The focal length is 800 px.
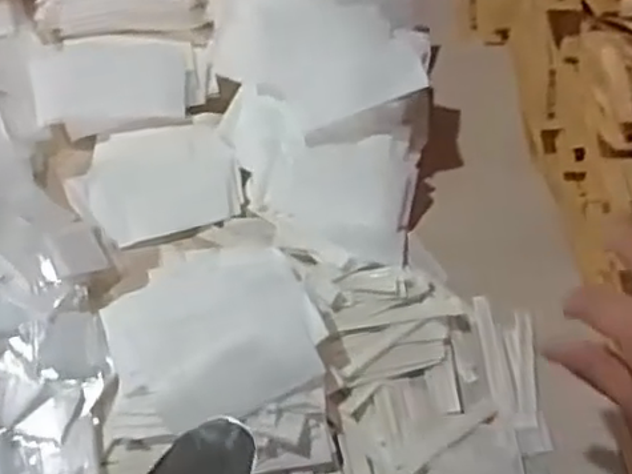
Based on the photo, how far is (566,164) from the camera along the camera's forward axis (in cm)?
62.8

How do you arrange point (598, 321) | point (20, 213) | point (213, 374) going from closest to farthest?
point (598, 321) < point (213, 374) < point (20, 213)

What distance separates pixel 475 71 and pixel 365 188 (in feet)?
0.497

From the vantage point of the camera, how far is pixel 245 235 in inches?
23.59

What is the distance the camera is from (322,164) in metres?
0.604

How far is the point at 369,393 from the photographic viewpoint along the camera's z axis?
1.830ft

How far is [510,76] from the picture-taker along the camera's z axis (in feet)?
2.217

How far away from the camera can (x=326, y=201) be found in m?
0.603

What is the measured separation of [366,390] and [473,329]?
0.096 meters

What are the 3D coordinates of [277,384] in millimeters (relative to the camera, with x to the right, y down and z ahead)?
(-25, 96, 515)

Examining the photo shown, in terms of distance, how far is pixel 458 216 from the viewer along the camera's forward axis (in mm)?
660

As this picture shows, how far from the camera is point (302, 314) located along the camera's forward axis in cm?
52.5

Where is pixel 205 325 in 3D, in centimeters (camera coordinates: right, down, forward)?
(-7.2, 5.8, 51.1)

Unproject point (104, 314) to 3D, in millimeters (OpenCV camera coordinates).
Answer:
(-144, 53, 530)

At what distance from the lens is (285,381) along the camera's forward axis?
0.516 m

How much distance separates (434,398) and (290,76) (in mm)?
255

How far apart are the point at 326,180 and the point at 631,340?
254 mm

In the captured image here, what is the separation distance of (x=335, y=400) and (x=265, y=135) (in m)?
0.201

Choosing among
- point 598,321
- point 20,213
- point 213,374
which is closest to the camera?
point 598,321

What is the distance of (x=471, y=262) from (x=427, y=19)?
23.7cm

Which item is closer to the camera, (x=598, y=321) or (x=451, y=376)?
(x=598, y=321)
